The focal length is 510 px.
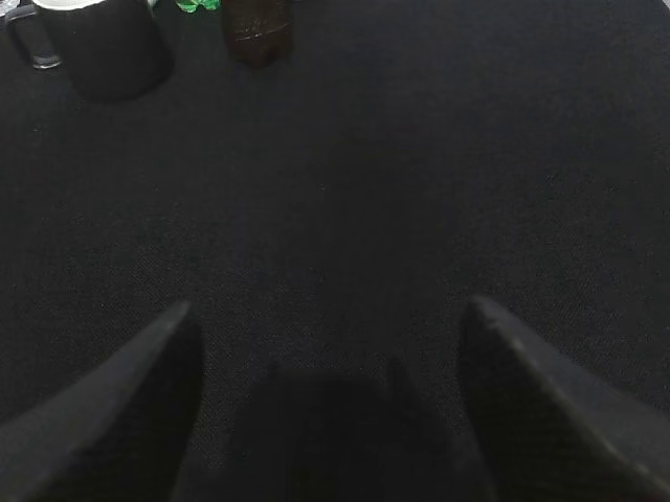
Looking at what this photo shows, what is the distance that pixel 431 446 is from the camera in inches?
7.56

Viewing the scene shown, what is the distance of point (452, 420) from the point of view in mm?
197

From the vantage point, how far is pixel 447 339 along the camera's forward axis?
21.7cm

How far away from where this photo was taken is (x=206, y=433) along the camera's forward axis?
20.1 centimetres
